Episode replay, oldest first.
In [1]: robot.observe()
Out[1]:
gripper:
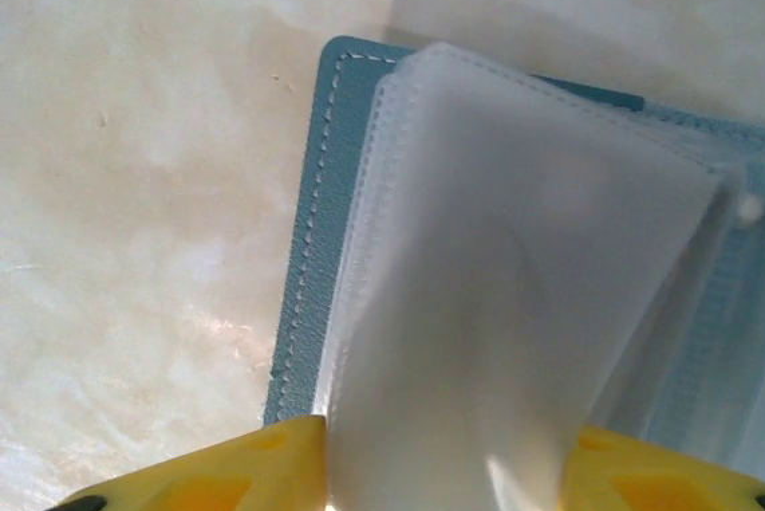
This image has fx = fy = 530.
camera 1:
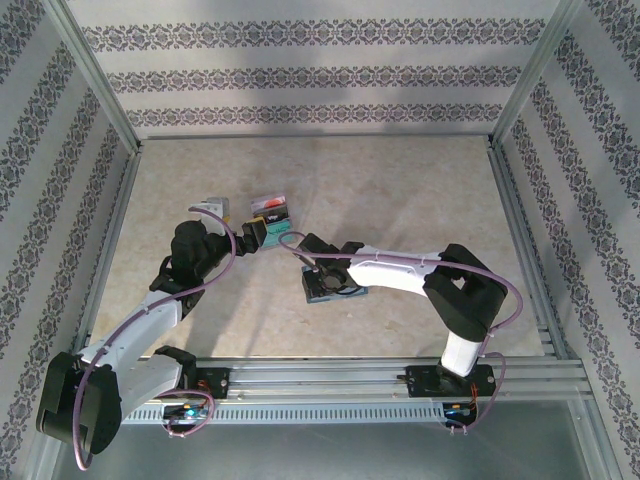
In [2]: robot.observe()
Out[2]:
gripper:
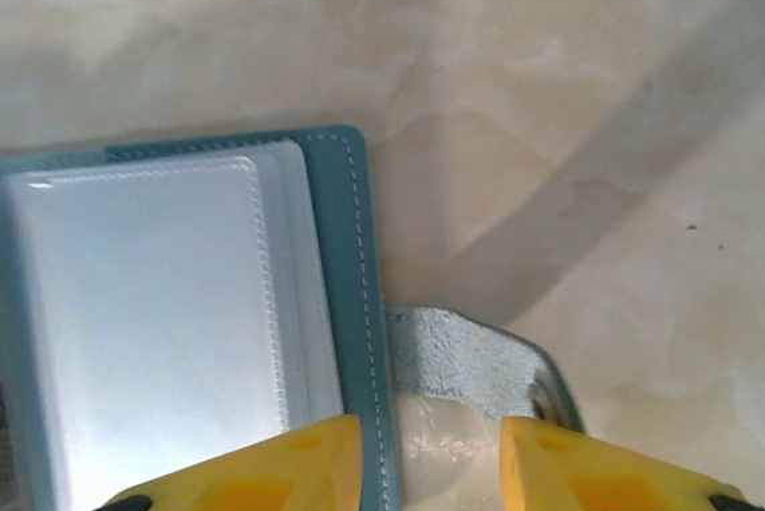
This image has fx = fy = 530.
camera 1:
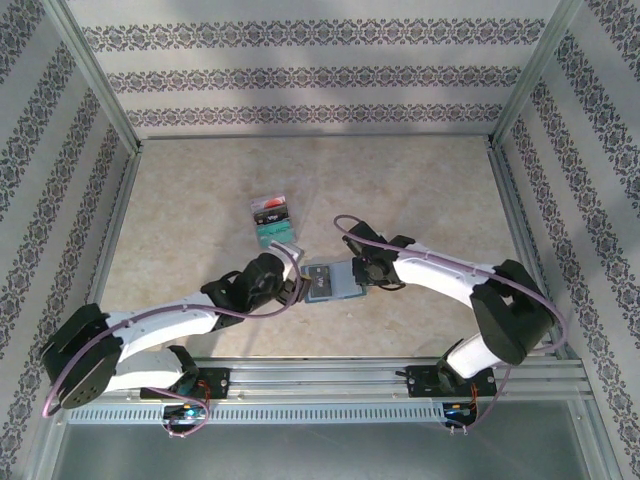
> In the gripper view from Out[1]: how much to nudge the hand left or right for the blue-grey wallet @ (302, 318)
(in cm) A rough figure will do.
Left by 3 cm.
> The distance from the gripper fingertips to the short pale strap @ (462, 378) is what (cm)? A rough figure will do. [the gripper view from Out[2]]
Around 3 cm.
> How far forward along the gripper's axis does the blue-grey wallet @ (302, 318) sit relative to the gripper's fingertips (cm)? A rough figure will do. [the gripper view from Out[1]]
Around 2 cm.
